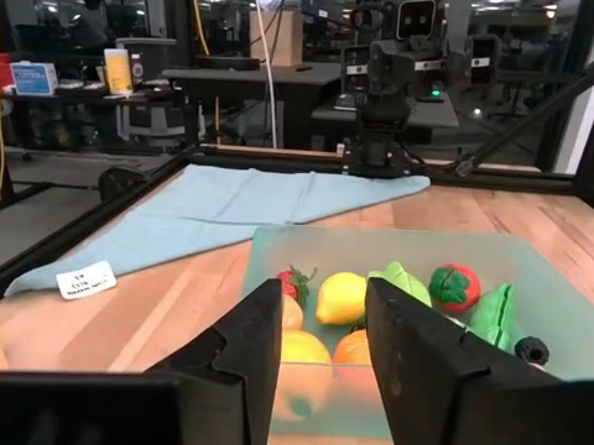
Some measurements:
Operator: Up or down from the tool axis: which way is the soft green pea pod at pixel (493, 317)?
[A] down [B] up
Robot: A
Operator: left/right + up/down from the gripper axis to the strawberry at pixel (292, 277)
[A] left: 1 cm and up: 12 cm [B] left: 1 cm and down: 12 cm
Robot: B
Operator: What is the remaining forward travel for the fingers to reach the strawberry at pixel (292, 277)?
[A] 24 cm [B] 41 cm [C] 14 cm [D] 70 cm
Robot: A
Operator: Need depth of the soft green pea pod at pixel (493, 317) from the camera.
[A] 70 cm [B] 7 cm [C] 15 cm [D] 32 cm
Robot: D
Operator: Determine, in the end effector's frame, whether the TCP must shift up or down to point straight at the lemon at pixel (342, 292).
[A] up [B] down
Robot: B
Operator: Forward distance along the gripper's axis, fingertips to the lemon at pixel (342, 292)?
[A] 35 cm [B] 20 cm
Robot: B
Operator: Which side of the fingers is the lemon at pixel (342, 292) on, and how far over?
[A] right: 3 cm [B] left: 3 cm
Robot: A
